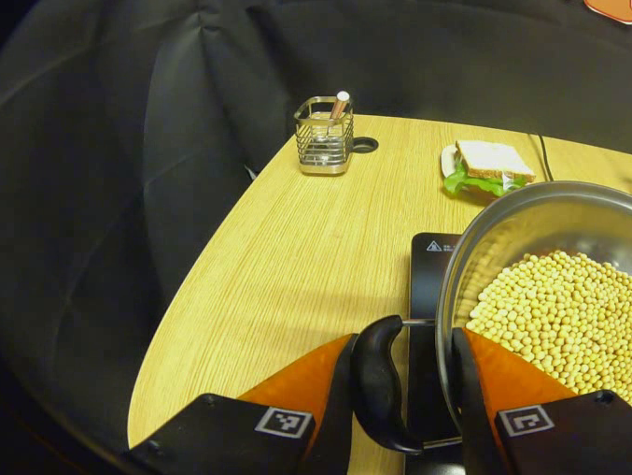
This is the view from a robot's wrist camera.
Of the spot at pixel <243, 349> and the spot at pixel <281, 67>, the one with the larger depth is the spot at pixel <281, 67>.
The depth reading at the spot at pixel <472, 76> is 47 cm.
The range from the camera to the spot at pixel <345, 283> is 29 cm.
